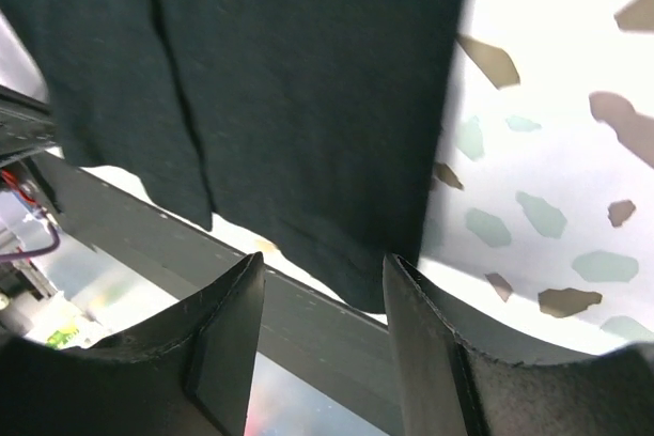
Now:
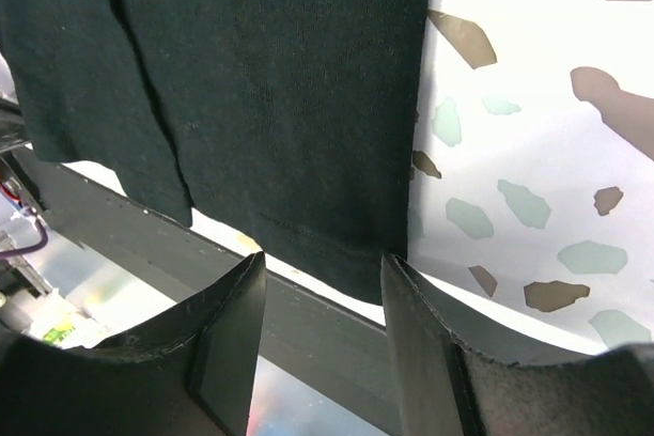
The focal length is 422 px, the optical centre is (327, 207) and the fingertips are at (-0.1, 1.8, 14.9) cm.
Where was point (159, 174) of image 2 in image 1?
[183, 180]
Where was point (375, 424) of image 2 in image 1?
[383, 429]
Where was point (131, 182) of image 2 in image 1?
[155, 187]
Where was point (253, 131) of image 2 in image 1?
[281, 142]
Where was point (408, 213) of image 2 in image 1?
[425, 221]
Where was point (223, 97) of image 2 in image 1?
[254, 109]
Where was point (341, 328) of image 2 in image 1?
[354, 333]
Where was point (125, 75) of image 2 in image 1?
[157, 85]
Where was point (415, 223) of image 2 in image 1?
[433, 232]
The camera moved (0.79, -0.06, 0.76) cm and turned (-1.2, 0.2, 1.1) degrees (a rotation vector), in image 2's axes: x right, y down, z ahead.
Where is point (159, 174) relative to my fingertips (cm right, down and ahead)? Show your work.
In image 1: (183, 180)
Lens distortion: small
Corrected for the turn = (183, 180) rotated by (1.2, -0.2, -1.1) degrees = (181, 174)
Shift in x = 181 − 159 = 22 px
Pixels from centre = 181 − 327 = -146 px
Depth = (focal length × move right − pixels from centre × move ahead) / shift = (422 × 0.79 − (-146) × 0.76) / 22 = (333.38 − (-110.96)) / 22 = 444.34 / 22 = 20.2 cm
Right of the camera = (x − centre x) × depth / focal length = (159 − 327) × 20.2 / 422 = -8.0 cm
Down from the camera = (y − centre y) × depth / focal length = (174 − 207) × 20.2 / 422 = -1.6 cm
Offset = (right, down, depth) − fingertips = (-8.0, -1.6, 20.2) − (-0.1, 1.8, 14.9) = (-7.9, -3.4, 5.3) cm
Would the fingertips close on that exact spot? no
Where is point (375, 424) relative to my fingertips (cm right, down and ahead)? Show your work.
In image 1: (383, 429)
Lens distortion: small, but the parallax is too slight for a reliable depth
Depth by eye ≈ 26.7 cm
Right of the camera ≈ 3.1 cm
Down from the camera ≈ 13.9 cm
Offset = (right, down, depth) − fingertips = (3.1, 13.9, 26.7) − (-0.1, 1.8, 14.9) = (3.2, 12.1, 11.8) cm
Would the fingertips close on that exact spot? no
